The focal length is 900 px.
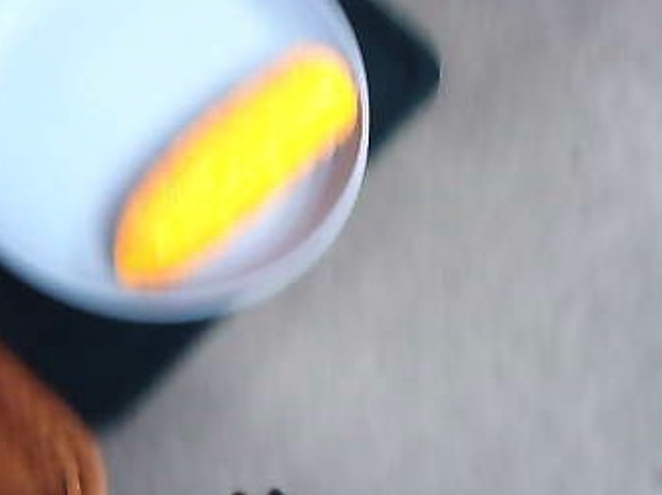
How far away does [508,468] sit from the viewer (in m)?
0.416

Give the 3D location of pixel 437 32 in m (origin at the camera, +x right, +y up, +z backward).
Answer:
(0.056, 0.115, -0.497)

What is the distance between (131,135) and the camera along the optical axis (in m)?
0.427

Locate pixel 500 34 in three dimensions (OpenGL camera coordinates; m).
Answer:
(0.091, 0.115, -0.507)

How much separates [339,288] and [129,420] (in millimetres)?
117

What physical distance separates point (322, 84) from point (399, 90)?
0.215 feet

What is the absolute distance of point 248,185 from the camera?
1.324ft

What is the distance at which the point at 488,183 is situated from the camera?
471 millimetres

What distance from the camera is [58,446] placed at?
12.13 inches

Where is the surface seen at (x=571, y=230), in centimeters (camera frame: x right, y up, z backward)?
(12.2, 0.8, -47.3)

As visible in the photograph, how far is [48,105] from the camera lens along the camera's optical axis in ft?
1.383

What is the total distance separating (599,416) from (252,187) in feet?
0.651

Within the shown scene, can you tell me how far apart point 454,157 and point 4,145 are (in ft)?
0.729

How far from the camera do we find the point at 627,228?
1.580 ft

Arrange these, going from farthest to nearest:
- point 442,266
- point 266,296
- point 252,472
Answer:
point 442,266
point 266,296
point 252,472

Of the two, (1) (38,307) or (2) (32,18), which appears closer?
(1) (38,307)

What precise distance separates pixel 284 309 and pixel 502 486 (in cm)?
12.8

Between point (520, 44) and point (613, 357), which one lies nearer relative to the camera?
point (613, 357)

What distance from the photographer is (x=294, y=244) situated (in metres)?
0.410

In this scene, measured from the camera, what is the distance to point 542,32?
0.514 meters

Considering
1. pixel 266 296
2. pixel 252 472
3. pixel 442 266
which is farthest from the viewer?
pixel 442 266

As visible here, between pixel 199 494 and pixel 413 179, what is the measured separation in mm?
190

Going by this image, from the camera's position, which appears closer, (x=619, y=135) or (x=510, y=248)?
(x=510, y=248)
